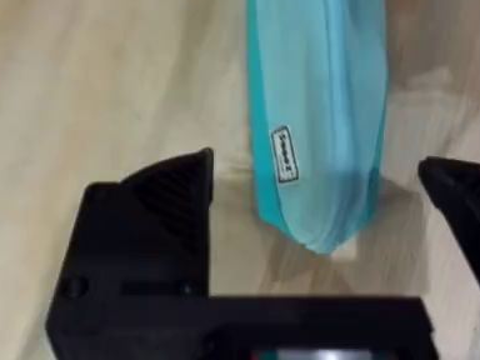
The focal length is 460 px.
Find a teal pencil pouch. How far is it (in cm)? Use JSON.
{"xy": [316, 65], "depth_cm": 24.3}
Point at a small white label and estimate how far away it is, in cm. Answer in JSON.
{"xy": [286, 166], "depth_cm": 26.5}
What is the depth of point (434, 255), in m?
0.30
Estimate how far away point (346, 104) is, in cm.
23.3
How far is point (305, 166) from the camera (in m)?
0.25
